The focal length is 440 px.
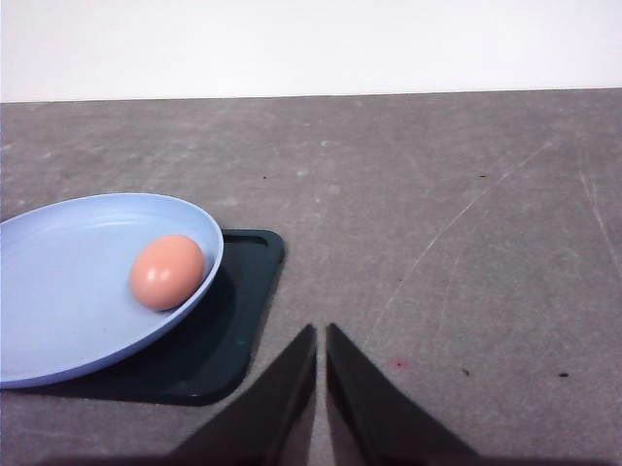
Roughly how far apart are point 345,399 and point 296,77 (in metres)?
0.673

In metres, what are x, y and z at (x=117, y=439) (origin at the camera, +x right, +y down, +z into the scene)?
(-0.105, 0.107, 0.228)

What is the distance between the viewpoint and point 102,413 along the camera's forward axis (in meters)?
0.242

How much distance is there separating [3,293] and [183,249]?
0.143 metres

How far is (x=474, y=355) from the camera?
26.0 centimetres

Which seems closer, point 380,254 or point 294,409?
point 294,409

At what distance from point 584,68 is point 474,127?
232mm

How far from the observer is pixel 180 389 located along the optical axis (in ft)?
0.803

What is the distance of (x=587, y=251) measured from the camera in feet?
1.103

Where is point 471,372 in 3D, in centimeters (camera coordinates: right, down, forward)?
(8.6, 8.0, 25.0)

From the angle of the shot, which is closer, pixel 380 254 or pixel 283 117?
pixel 380 254

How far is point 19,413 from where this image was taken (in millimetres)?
244

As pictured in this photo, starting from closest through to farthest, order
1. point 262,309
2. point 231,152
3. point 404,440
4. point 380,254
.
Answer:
point 404,440
point 262,309
point 380,254
point 231,152

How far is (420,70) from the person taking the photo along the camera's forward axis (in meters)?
0.669

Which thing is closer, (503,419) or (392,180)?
(503,419)

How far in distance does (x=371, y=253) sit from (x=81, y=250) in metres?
0.234

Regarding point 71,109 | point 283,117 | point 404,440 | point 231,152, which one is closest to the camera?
point 404,440

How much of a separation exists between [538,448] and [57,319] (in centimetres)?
29.7

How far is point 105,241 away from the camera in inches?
14.35

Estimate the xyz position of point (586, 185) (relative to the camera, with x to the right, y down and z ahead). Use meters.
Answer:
(0.254, -0.044, 0.421)

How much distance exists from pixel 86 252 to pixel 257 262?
0.139 meters

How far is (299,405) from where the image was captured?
3.17 inches

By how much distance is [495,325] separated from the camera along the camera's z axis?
0.915ft
